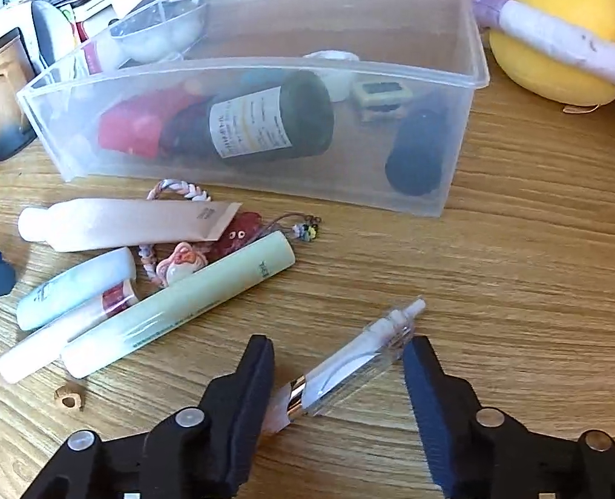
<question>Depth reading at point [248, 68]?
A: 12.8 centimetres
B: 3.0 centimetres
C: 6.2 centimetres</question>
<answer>A: 12.8 centimetres</answer>
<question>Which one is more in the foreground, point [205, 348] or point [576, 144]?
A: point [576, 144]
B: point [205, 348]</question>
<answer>B: point [205, 348]</answer>
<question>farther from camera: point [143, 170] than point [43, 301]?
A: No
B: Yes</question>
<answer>B: Yes</answer>
